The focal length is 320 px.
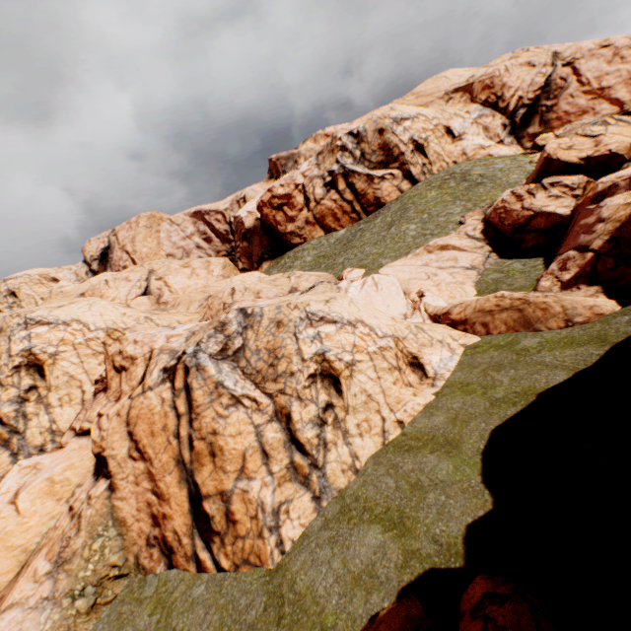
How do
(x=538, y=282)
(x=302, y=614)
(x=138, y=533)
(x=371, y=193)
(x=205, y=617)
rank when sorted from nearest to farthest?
(x=302, y=614), (x=205, y=617), (x=138, y=533), (x=538, y=282), (x=371, y=193)

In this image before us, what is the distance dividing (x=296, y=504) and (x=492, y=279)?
60.2 ft

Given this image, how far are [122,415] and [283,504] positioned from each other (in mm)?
8256

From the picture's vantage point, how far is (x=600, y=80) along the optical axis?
51.2 metres

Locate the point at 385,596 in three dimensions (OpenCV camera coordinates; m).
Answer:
(1.68, 6.81, 7.63)

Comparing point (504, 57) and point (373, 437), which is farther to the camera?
point (504, 57)

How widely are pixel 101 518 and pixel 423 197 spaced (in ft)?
142

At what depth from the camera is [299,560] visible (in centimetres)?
967

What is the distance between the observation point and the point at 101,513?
1277 centimetres

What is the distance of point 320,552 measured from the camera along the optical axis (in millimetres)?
9508

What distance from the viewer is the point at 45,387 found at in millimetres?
24859

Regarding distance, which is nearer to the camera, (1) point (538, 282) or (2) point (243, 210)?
(1) point (538, 282)

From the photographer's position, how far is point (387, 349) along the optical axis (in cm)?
1345

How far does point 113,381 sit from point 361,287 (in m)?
14.7

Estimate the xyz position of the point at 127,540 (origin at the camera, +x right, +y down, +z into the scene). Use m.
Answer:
(-7.60, 9.12, 12.77)

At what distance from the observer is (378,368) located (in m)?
13.0

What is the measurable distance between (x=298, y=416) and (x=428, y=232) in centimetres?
2606

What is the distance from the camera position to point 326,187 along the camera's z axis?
164 ft

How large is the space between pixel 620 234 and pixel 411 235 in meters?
19.0

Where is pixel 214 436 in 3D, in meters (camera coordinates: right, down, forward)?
(-3.75, 4.49, 11.72)

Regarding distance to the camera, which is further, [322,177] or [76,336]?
[322,177]

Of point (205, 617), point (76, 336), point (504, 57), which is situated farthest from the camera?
point (504, 57)

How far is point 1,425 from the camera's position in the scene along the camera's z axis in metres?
23.3
